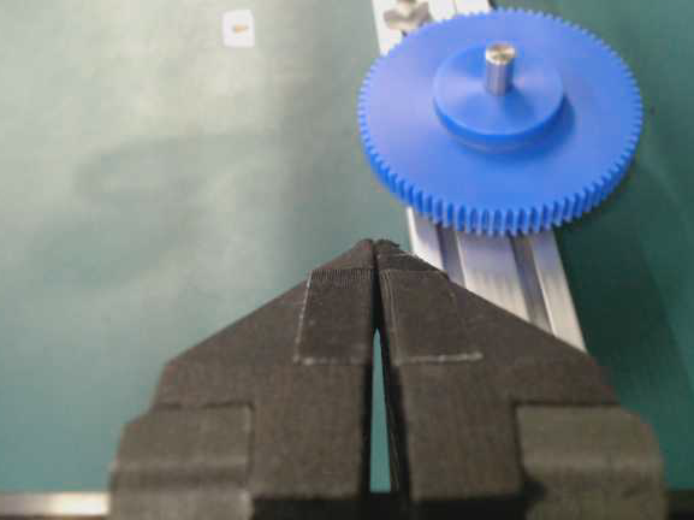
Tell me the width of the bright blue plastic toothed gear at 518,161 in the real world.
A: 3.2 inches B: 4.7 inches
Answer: B
